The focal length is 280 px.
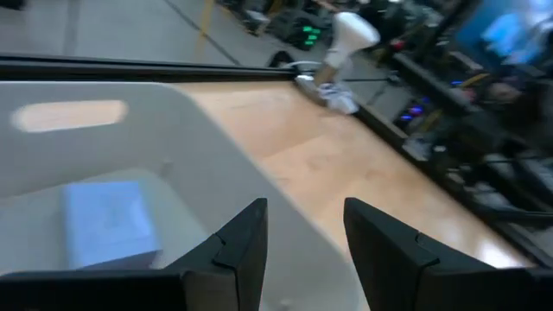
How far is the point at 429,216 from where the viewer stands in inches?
18.46

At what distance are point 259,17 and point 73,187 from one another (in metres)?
4.418

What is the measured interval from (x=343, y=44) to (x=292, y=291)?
0.495m

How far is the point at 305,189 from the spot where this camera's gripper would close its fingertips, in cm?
23.9

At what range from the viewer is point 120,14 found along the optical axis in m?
2.391

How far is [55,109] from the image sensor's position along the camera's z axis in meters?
0.243

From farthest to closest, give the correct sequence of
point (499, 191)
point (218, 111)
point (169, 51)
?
point (169, 51) > point (499, 191) > point (218, 111)

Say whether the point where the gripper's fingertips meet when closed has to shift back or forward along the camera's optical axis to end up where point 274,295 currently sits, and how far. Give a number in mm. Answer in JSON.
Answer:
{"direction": "forward", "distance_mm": 91}

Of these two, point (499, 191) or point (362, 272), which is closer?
point (362, 272)

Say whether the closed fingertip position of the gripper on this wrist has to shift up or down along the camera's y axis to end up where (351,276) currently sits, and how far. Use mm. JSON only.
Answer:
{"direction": "down", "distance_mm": 48}

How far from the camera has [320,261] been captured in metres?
0.173

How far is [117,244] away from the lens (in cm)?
15.9

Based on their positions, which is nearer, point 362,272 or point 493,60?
point 362,272

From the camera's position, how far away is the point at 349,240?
9.9 centimetres

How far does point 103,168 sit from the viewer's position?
0.215 meters

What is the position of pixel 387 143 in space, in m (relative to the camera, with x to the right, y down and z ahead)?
(0.249, -0.034, 0.641)

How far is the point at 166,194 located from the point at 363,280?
0.625ft

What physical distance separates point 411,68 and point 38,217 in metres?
1.128

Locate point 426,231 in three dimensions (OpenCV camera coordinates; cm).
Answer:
(22.4, 11.1, 42.2)

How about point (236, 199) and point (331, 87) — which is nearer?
point (236, 199)

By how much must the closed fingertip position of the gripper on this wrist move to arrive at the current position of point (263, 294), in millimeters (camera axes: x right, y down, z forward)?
(-22, 81, 97)

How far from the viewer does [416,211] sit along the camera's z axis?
0.459 meters

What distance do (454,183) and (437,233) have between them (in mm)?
212

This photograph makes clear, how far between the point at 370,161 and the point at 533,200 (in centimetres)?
54.8

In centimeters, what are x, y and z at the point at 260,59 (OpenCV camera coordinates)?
(-21.9, -119.3, 336.1)

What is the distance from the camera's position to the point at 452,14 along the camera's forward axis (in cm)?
92.6

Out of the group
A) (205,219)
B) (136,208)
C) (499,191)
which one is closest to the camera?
(136,208)
